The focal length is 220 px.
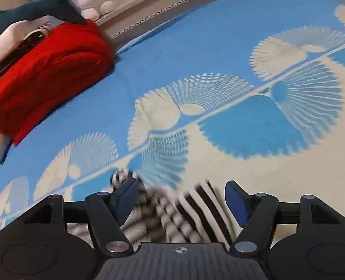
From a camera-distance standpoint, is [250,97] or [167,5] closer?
[250,97]

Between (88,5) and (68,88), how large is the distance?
67.0 cm

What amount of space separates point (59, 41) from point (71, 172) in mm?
525

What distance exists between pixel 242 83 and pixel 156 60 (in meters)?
0.344

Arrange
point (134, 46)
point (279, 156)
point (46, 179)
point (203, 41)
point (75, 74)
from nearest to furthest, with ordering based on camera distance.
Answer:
point (279, 156) → point (46, 179) → point (203, 41) → point (75, 74) → point (134, 46)

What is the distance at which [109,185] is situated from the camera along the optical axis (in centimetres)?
37.9

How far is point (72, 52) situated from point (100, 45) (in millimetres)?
115

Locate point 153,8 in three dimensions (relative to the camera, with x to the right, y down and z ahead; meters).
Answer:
(-0.118, -0.751, 1.079)

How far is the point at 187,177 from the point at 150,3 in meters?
1.128

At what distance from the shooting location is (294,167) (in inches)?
9.71

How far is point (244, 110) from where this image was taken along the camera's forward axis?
0.353 meters

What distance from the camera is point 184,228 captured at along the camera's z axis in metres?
0.241

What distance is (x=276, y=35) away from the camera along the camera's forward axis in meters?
0.466

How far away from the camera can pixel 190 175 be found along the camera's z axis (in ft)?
1.045

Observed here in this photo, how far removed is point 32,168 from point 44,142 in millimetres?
104

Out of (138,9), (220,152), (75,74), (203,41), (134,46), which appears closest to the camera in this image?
(220,152)

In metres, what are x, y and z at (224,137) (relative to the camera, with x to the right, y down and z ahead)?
(0.082, -0.004, 0.335)

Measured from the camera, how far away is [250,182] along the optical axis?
26.6cm

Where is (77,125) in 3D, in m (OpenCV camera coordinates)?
(-0.281, -0.040, 0.602)

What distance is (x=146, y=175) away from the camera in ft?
1.169

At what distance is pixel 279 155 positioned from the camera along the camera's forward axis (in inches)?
10.60

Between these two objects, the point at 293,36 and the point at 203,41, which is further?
the point at 203,41

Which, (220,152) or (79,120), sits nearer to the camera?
(220,152)
